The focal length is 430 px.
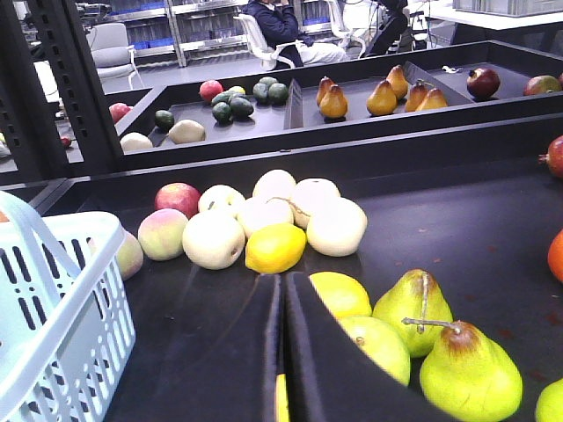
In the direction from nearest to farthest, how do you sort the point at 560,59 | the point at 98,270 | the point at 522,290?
the point at 98,270 → the point at 522,290 → the point at 560,59

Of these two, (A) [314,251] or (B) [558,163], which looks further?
(B) [558,163]

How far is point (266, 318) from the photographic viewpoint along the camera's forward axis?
3.57 inches

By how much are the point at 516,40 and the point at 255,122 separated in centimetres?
143.2

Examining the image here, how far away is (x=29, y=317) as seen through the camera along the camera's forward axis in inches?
20.54

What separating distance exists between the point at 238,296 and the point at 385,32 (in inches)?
85.50

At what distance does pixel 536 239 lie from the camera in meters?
0.579

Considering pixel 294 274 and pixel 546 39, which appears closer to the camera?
pixel 294 274

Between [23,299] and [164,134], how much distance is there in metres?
0.813

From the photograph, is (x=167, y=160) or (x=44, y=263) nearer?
(x=44, y=263)

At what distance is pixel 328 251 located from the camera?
58.4 cm

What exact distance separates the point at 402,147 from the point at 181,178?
1.350 feet

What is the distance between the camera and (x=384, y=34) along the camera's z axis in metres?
2.376

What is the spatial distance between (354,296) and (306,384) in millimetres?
391

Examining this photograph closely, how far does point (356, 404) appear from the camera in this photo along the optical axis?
6.2 cm

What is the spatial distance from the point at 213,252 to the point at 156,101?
0.947 metres

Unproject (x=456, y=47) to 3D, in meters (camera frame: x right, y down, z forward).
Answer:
(0.600, -0.514, 1.499)

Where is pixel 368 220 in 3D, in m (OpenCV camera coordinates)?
(0.138, 0.036, 0.685)

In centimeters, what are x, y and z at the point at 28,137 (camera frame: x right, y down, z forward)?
(-47.1, -11.3, 82.6)

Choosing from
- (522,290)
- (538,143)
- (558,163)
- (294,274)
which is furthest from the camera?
(538,143)

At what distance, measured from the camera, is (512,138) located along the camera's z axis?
2.594 ft

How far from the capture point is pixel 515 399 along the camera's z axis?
1.112ft

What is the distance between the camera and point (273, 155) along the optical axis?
805 millimetres
